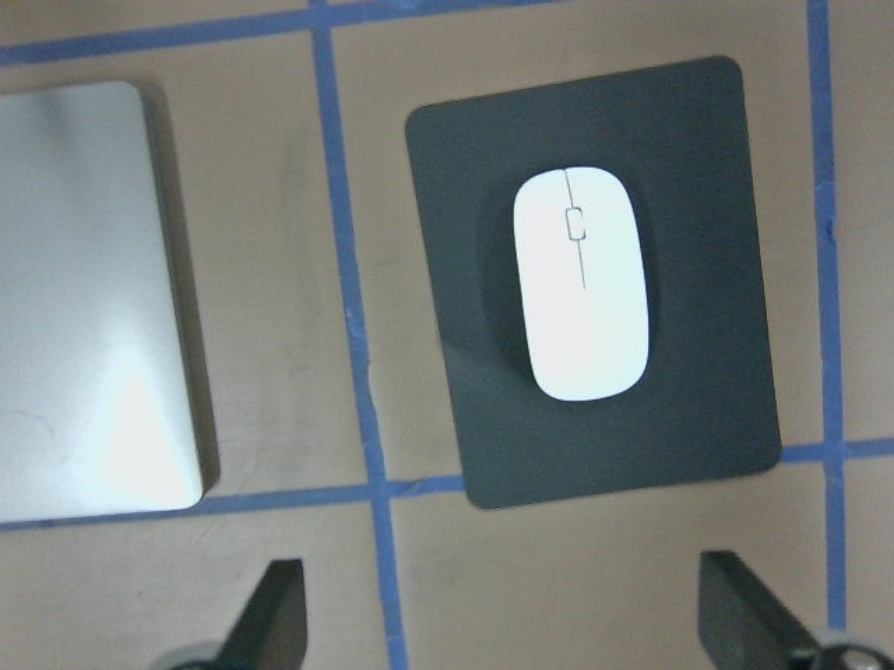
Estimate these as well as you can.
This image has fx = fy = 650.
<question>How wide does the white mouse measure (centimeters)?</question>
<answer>5.7</answer>
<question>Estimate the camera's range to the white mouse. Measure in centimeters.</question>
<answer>30.2</answer>
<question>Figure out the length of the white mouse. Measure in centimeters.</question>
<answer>11.1</answer>
